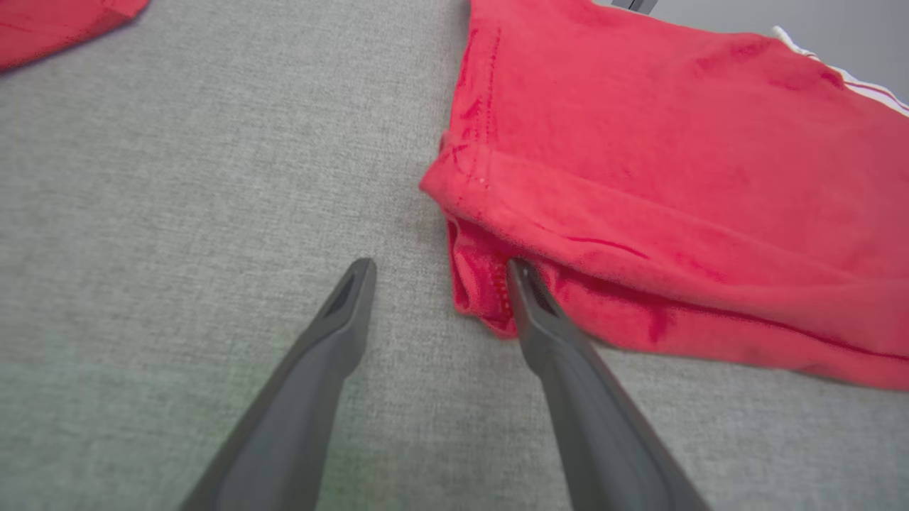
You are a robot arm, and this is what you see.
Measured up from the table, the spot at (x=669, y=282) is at 0.017 metres.
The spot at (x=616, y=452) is 0.043 metres above the table.
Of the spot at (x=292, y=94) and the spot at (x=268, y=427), the spot at (x=268, y=427) is higher.
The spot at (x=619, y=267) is 0.019 metres above the table.
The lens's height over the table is 0.103 metres.
